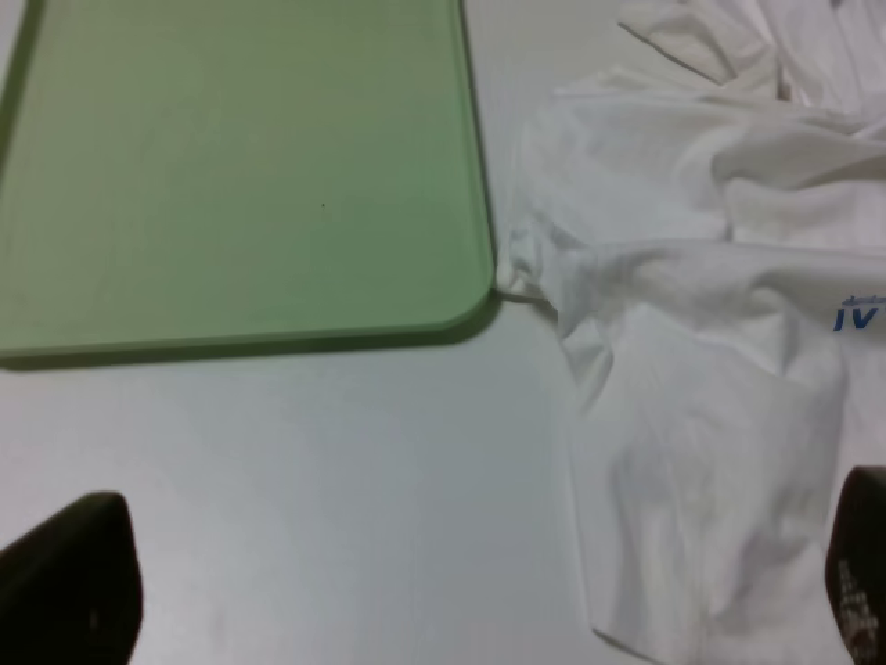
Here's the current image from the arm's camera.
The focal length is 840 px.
Operator: Is the tool tip left of the tray at (x=278, y=473)? Answer in JSON.
Robot: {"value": false}
Operator: What's the along-axis gap between the gripper tips and the tray at (x=278, y=473)? Answer in cm. Answer in JSON.
Robot: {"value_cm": 23.4}
